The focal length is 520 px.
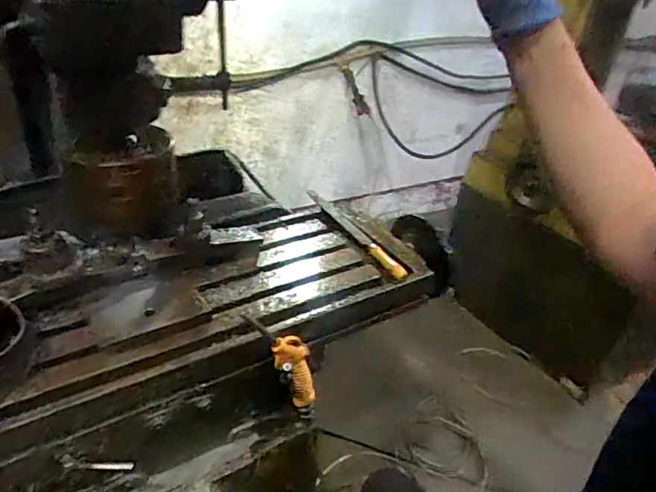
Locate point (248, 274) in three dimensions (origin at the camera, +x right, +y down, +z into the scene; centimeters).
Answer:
(-11.2, 4.0, 73.2)

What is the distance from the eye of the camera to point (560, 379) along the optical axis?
1.866m

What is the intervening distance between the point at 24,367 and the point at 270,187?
1.779 meters

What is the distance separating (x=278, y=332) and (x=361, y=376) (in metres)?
1.228

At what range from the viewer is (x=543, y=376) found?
6.113 feet

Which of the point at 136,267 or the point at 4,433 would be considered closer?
the point at 4,433

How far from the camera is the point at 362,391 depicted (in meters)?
1.806

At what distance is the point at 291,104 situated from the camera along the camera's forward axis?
204.1 cm

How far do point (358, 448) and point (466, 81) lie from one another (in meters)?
1.728

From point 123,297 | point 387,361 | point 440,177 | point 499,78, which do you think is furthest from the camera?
point 440,177

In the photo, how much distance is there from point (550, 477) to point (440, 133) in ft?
5.379

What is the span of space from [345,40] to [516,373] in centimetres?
141.6

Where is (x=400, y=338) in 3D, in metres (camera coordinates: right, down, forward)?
(0.254, 0.324, 1.819)

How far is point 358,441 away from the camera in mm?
1525

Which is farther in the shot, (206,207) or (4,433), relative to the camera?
(206,207)

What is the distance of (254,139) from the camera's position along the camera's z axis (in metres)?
2.072

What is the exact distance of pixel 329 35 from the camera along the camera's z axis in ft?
6.277

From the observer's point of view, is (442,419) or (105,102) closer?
(105,102)

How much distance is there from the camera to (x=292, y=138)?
216.6 centimetres

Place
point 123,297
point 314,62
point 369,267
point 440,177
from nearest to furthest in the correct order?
point 123,297 < point 369,267 < point 314,62 < point 440,177

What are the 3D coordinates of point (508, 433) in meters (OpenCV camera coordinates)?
(0.550, 0.573, 1.591)

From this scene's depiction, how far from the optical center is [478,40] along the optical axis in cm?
228.4

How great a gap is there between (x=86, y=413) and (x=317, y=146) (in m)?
1.816
